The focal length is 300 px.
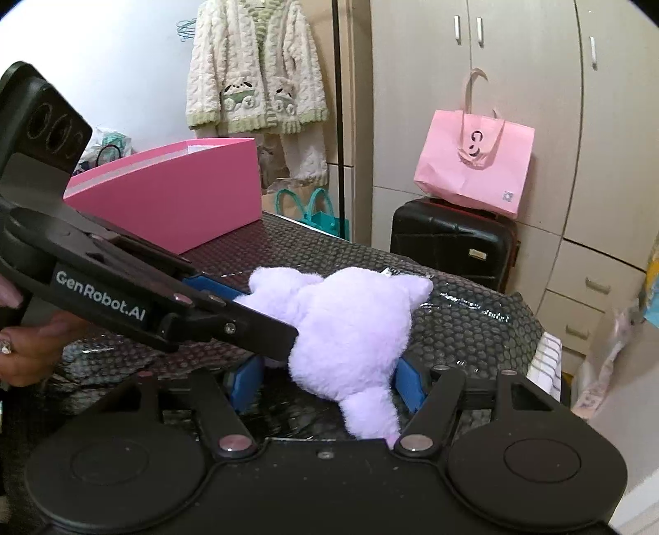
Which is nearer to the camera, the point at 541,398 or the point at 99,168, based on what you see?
the point at 541,398

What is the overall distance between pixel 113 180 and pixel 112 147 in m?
1.277

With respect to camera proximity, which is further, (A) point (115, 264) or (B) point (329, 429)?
(B) point (329, 429)

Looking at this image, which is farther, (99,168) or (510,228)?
(510,228)

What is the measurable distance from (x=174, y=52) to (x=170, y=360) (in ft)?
5.689

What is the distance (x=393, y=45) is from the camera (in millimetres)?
772

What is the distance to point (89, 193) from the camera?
0.216 m

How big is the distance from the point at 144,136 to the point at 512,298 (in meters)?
1.698

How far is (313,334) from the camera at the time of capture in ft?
0.433

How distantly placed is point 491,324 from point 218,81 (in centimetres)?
110.3

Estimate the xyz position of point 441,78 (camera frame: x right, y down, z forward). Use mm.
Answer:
(361, -643, 741)

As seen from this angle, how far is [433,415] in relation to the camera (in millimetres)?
67

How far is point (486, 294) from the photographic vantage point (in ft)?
0.739

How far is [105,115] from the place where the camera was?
1056 mm

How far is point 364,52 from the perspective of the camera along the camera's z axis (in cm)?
100.3

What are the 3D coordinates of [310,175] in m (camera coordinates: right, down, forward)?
(-0.063, -0.495, 1.306)

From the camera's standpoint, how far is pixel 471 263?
0.739 m
